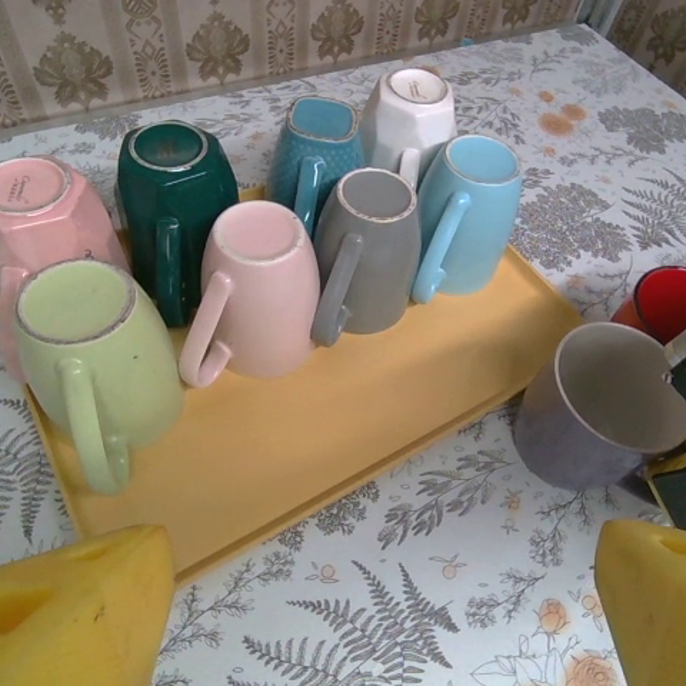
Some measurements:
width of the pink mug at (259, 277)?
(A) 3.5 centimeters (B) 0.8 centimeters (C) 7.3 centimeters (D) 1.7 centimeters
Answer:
C
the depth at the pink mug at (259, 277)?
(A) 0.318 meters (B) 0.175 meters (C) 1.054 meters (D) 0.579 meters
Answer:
A
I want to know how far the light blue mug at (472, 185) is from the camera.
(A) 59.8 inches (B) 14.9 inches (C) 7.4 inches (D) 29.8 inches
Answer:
B
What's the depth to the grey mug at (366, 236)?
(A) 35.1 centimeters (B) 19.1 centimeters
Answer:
A
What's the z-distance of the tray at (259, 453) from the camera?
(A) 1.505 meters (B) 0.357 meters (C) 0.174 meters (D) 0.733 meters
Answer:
B
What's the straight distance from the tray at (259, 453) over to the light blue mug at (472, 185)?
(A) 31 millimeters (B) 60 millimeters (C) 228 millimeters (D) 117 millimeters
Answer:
C
